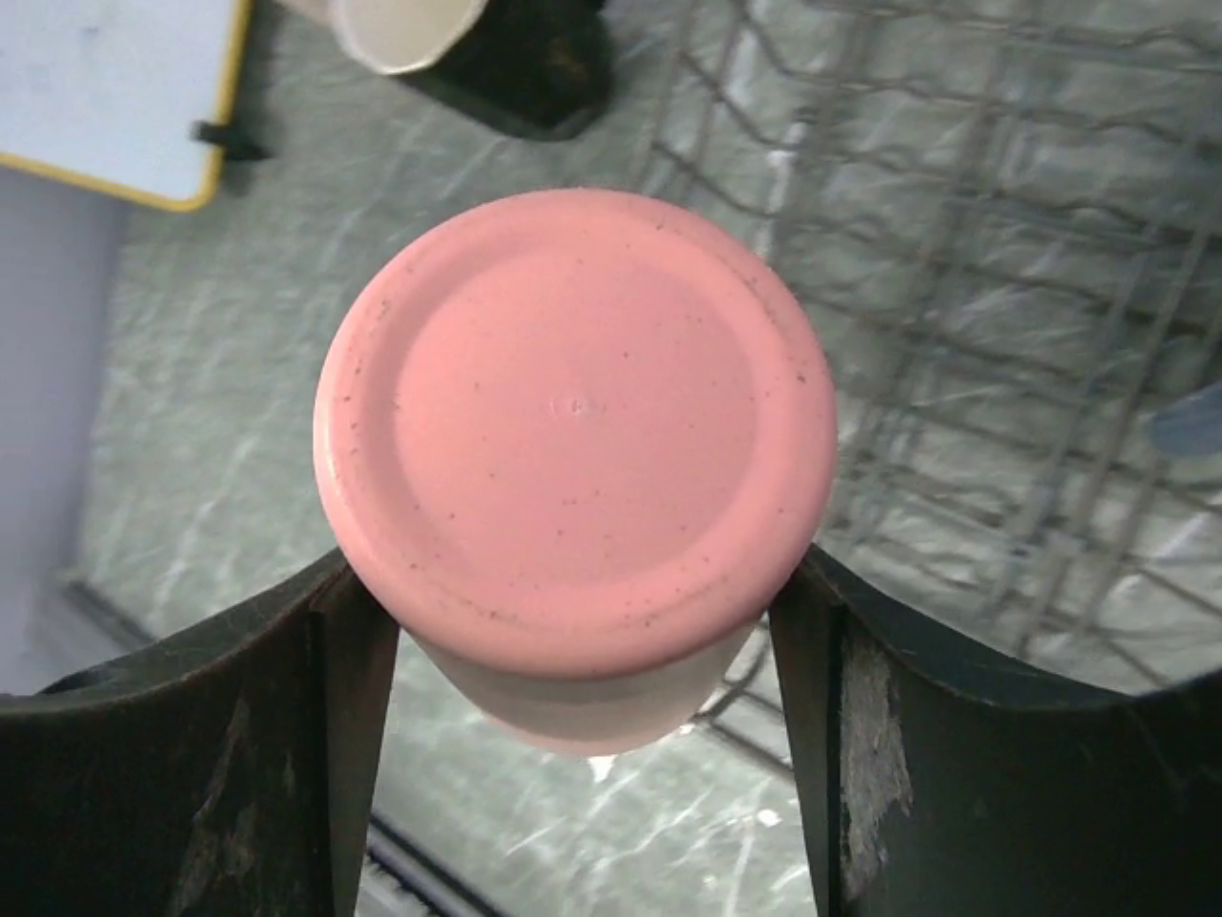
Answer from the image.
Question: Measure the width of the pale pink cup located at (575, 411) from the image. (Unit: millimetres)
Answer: 67mm wide.

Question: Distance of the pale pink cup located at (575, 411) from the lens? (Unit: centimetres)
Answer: Depth: 9.6cm.

